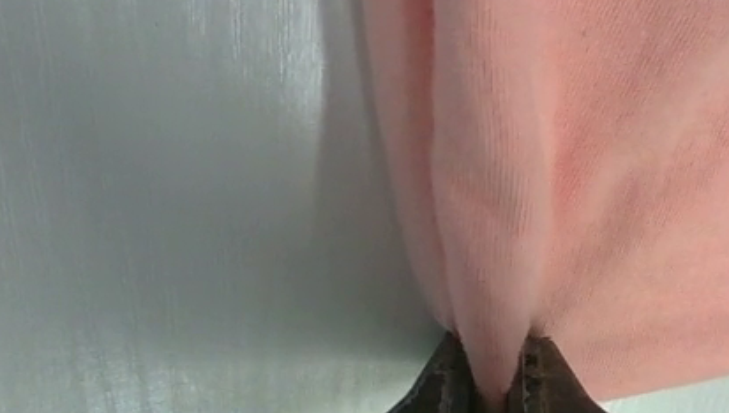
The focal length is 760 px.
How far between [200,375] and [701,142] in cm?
9.9

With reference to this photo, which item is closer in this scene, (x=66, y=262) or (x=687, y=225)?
(x=66, y=262)

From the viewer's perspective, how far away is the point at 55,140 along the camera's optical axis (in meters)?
0.105

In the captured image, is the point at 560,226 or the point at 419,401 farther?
the point at 560,226

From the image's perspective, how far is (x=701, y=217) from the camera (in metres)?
0.148

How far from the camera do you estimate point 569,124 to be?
0.124 m

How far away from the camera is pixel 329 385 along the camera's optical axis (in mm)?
142

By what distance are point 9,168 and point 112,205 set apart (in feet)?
0.042

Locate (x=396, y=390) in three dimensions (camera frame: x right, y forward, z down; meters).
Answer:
(0.007, 0.149, 0.036)

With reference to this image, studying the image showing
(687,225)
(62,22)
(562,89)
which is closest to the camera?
(62,22)

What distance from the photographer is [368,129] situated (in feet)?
0.397

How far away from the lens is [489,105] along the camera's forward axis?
0.112 metres

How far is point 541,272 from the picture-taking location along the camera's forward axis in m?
0.135

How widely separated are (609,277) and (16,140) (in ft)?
0.338

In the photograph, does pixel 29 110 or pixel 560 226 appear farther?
pixel 560 226

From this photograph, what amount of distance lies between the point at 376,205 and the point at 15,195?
5.0cm

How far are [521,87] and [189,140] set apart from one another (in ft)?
0.157

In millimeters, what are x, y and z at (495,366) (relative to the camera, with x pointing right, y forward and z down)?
(23, 132, 28)

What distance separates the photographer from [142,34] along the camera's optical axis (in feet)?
0.339

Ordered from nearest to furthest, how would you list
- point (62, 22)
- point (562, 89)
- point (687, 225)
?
point (62, 22), point (562, 89), point (687, 225)

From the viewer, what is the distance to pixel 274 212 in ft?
0.398

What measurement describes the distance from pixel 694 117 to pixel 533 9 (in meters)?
0.045

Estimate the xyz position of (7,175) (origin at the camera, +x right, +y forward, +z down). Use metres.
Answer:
(-0.043, 0.105, -0.004)
